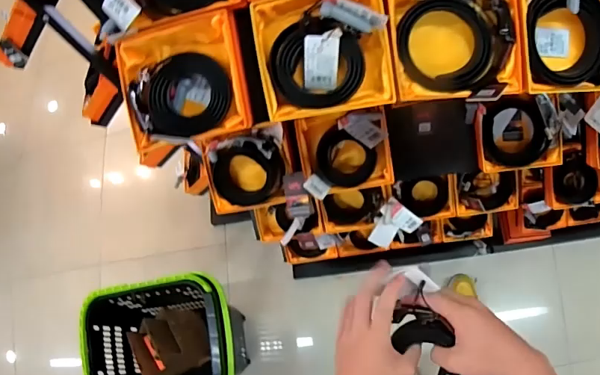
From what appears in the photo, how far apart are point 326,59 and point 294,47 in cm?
4.0

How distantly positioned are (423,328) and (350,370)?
0.293 ft

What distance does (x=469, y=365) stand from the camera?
410mm

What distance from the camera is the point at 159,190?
198.4 cm

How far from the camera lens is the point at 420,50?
56.8 centimetres

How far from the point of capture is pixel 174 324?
1.46 meters

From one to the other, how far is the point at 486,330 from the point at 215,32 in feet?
1.46

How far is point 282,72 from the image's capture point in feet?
1.74

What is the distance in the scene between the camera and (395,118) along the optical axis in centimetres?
75.4

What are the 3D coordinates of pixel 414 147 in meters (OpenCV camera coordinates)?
(0.203, -0.074, 0.808)

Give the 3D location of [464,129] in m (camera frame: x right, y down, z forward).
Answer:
(0.275, -0.104, 0.746)

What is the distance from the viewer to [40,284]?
192.1cm

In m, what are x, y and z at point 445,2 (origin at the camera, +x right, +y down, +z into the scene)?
(0.161, -0.223, 0.493)

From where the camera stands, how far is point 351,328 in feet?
1.51

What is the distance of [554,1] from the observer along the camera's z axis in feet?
1.52

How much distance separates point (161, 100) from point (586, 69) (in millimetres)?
518
